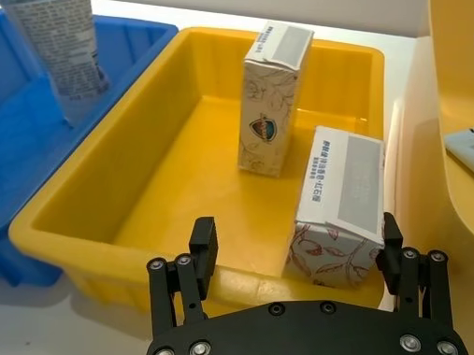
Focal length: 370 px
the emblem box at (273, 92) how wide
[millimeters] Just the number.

35

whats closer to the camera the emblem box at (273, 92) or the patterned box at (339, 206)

patterned box

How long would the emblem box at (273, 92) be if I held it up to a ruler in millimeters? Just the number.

108

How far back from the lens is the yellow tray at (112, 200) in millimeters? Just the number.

238

